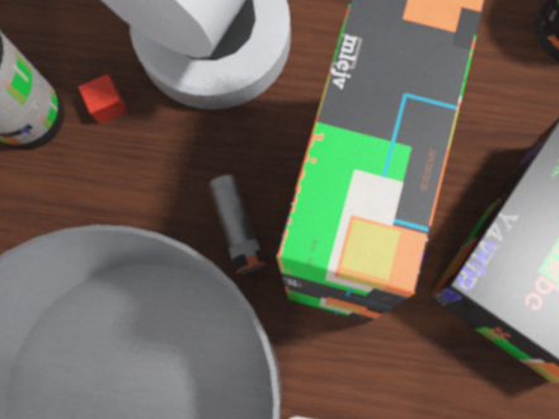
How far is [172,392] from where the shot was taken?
46.6 cm

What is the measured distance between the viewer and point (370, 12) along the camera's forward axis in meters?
0.296

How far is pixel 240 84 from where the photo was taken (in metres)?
0.485

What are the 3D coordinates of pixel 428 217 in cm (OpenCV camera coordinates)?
(6.2, 0.3, 27.4)

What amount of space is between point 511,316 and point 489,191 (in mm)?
125

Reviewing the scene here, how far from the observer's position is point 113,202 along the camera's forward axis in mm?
503

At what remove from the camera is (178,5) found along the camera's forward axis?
37.1cm

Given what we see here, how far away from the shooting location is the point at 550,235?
408mm

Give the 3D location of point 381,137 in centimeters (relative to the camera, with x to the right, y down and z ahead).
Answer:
(4.4, -3.1, 28.3)

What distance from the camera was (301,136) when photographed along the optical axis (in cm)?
50.9

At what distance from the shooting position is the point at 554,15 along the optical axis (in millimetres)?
483

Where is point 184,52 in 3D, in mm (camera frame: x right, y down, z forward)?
(-61, -102, 437)

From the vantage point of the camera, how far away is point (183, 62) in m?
0.488
